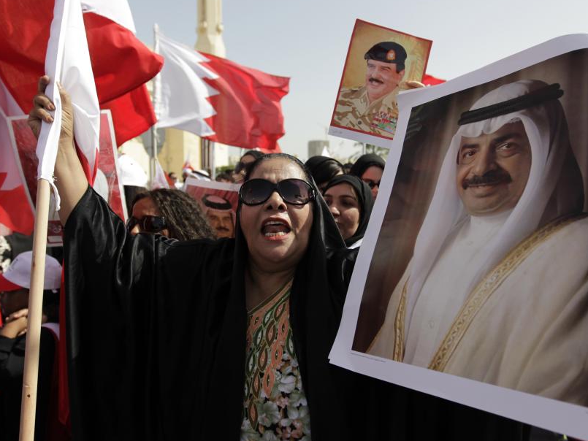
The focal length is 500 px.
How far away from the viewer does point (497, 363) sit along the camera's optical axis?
1036mm

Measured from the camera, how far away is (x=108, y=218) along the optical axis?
177 cm

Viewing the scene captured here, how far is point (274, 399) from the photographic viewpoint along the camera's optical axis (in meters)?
1.55

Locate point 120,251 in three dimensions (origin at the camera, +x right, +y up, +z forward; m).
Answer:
(-0.61, -0.11, 1.78)

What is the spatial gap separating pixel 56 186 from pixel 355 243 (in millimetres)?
1815

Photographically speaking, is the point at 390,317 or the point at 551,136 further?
the point at 390,317

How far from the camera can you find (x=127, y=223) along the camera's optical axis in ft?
9.70

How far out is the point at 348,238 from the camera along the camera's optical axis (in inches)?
122

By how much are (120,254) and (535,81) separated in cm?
140

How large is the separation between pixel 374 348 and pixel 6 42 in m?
2.09

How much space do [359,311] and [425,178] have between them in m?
0.42

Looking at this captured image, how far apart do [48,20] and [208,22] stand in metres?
32.4

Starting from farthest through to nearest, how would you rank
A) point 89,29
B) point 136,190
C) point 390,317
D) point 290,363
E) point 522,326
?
point 136,190 > point 89,29 > point 290,363 > point 390,317 > point 522,326

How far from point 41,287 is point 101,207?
406 mm

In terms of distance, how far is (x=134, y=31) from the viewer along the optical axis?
98.6 inches

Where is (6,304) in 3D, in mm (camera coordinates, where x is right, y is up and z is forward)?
(-1513, -441, 2655)

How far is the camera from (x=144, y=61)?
2459mm

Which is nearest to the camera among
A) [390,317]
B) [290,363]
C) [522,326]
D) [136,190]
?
[522,326]

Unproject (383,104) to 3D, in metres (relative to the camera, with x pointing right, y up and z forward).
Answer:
(0.47, 0.62, 2.66)

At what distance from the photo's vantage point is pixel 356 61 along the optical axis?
2715mm

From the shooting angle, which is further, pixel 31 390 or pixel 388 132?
pixel 388 132

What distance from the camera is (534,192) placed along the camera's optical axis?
1.12m

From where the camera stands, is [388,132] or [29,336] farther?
[388,132]
